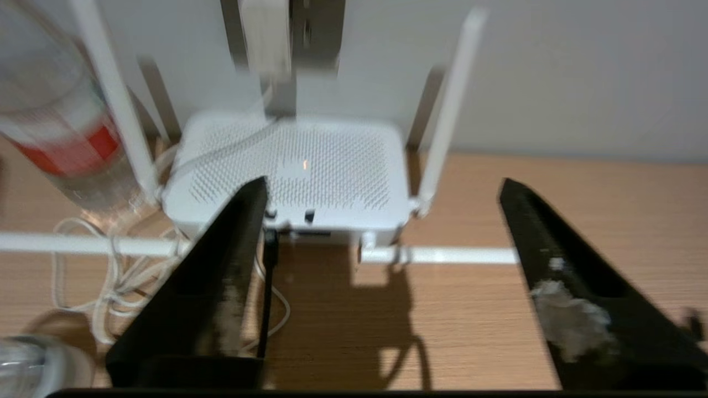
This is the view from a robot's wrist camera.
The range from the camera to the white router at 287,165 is 0.37 m.
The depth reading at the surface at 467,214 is 0.40 m.
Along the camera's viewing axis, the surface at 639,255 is 0.39 m out.
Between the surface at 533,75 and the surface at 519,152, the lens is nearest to the surface at 533,75.
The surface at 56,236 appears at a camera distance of 0.34 m.
